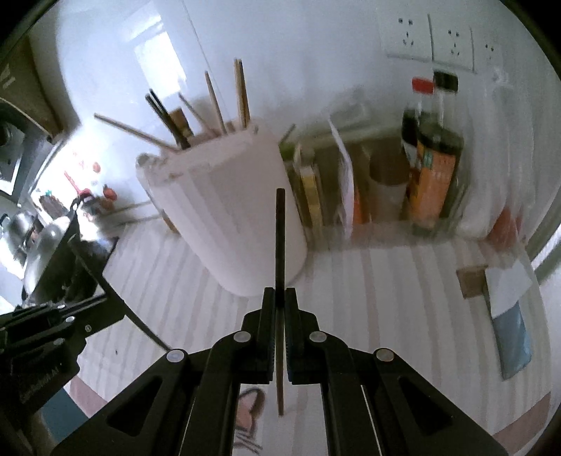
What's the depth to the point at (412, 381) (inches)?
2.0 in
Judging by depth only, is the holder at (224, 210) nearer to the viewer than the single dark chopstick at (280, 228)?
no
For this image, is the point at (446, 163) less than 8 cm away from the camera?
no
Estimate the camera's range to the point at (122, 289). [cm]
35.8 cm
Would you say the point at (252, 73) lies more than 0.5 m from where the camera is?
no
